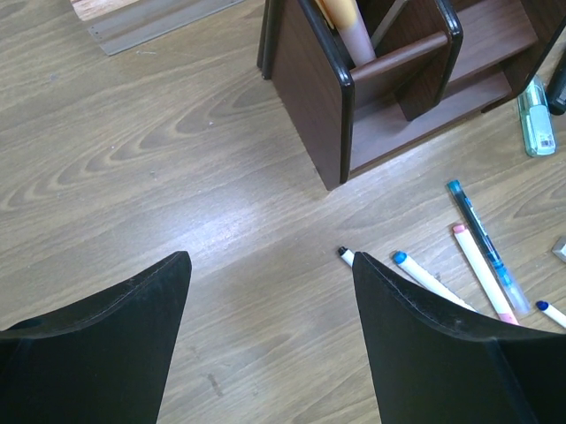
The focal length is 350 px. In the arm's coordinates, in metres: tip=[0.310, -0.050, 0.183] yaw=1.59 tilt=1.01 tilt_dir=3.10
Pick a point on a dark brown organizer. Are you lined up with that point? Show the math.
Dark brown organizer: at (455, 59)
Where the gripper would land if lowered straight down: (263, 260)
Gap right in the image ≈ 0.119 m
Gap up in the image ≈ 0.126 m
Image right, in the arm's axes = (cos(yaw), sin(yaw)) = (cos(1.59), sin(1.59)) = (-0.019, 1.000)
Image up, in the arm's axes = (-sin(yaw), cos(yaw)) = (-1.000, -0.019)
Move = gap right * image right + gap up * image up = 0.119 * (-0.019, 1.000) + 0.126 * (-1.000, -0.019) = (-0.128, 0.117) m
Target = tip + move = (0.310, -0.050) + (-0.128, 0.117) = (0.182, 0.067) m
Length of the move = sqrt((-0.128)^2 + 0.117^2) = 0.173 m
Lined up (within 0.02 m)? 0.173 >= 0.02, so no
